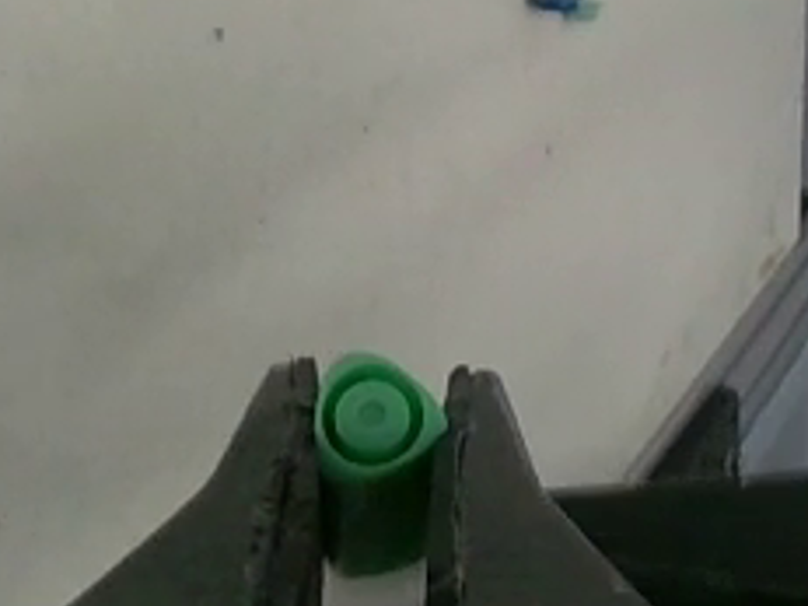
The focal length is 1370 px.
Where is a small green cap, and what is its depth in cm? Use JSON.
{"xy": [379, 429], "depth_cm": 12.5}
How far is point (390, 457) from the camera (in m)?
0.125
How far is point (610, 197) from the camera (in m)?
0.509
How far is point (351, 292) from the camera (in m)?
0.357
